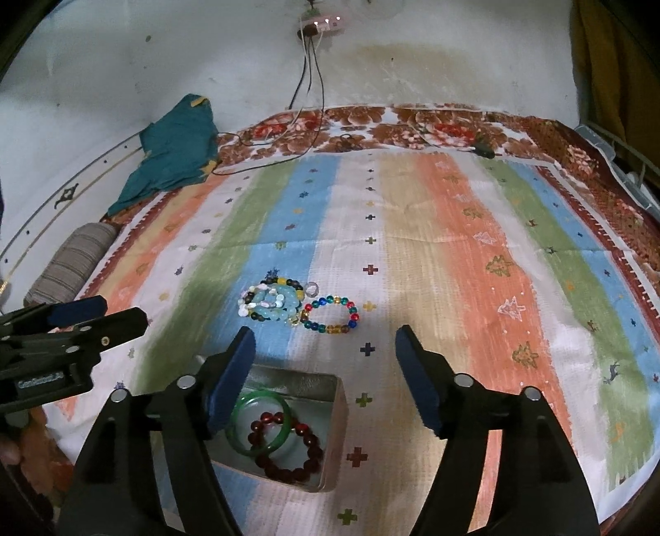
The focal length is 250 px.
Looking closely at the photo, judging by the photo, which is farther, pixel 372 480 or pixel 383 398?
pixel 383 398

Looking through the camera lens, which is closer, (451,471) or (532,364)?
(451,471)

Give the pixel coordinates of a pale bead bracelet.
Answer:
(272, 305)

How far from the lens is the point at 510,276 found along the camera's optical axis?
0.286m

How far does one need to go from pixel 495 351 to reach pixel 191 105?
1.286 meters

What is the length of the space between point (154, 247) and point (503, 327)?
2.122 ft

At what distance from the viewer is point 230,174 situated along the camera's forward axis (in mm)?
692

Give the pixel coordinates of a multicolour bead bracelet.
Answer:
(332, 315)

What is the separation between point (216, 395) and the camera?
0.067m

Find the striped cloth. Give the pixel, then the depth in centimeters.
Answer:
(453, 256), 32.6 centimeters

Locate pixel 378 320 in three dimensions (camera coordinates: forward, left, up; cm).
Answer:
(27.8, -5.4, -5.8)

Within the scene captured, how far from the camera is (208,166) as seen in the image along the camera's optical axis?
0.762 m

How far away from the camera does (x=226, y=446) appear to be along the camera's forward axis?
0.188 m

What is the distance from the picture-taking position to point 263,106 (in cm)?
86.9

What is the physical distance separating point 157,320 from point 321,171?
1.592 feet

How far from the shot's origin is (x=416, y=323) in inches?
10.47

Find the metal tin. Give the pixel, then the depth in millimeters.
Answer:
(330,432), 141 millimeters

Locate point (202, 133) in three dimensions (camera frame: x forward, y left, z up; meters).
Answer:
(0.838, 0.522, 0.556)

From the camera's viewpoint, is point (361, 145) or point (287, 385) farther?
point (361, 145)

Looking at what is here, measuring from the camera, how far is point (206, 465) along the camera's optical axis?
0.139 ft

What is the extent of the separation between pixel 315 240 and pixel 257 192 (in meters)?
0.259
